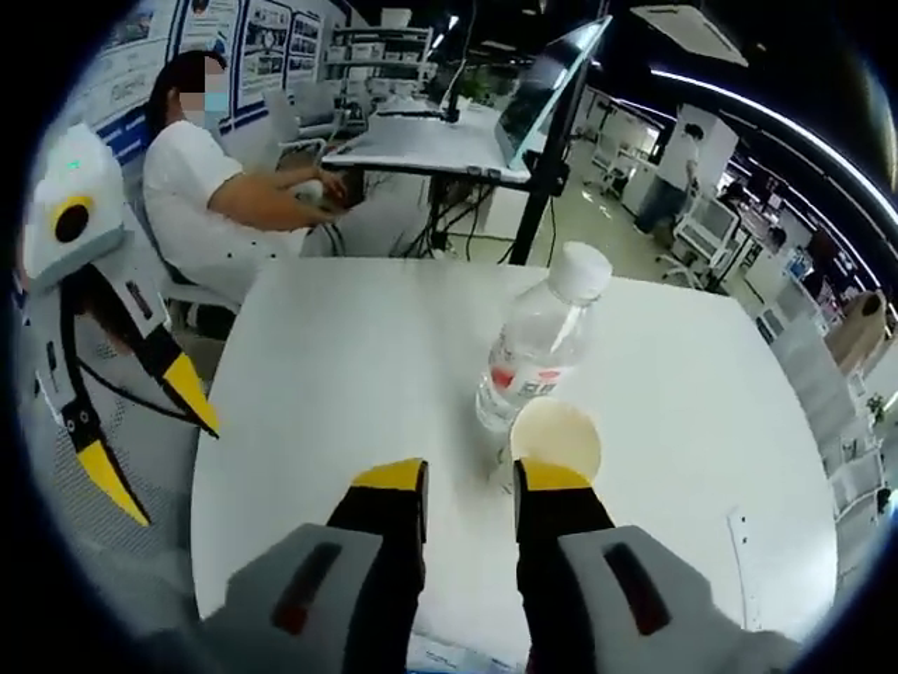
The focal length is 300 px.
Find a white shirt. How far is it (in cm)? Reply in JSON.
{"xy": [219, 253], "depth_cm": 43.7}
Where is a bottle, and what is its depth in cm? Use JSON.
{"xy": [540, 344], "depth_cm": 17.2}
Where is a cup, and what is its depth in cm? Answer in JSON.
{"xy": [550, 431], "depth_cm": 19.2}
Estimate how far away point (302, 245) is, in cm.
56.1
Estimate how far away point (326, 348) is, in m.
0.283
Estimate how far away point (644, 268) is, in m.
2.305
